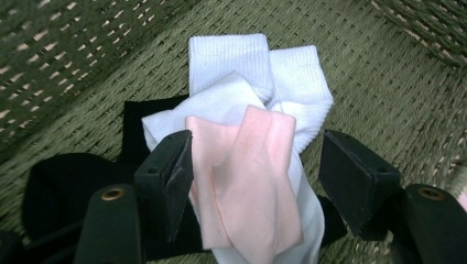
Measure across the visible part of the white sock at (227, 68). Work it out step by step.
Physical size ≈ 6.8 cm
Edge pixels: (190, 70), (269, 67)
Apparent size = √((269 - 190)² + (70 - 67)²) = 79 px
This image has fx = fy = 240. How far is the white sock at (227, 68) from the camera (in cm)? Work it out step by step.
Distance = focal length × physical size / apparent size = 240 × 6.8 / 79 = 20.7 cm
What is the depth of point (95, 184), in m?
0.166
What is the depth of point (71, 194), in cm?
16.5
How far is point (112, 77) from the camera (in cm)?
20.3
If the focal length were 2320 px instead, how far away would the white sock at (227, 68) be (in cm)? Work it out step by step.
Distance = focal length × physical size / apparent size = 2320 × 6.8 / 79 = 199.7 cm
